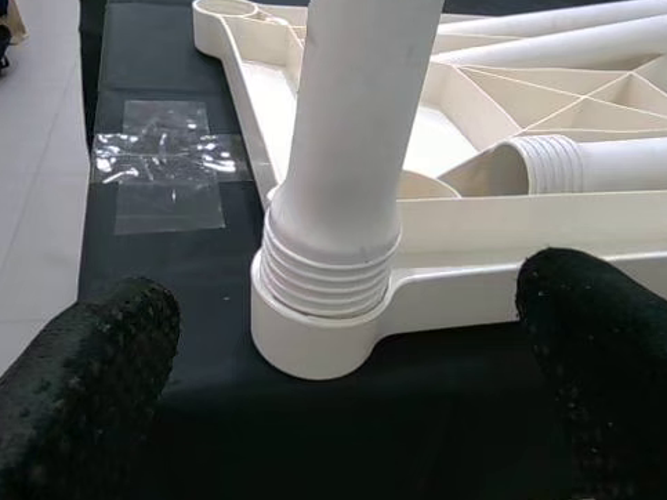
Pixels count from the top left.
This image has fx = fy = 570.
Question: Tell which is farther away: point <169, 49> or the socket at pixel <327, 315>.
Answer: point <169, 49>

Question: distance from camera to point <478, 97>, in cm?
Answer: 39.7 cm

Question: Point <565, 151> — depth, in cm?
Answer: 27.6 cm

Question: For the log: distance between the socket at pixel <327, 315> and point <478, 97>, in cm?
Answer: 26.1 cm

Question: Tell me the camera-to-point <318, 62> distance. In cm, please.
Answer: 15.9 cm

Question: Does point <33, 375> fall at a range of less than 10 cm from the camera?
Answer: yes

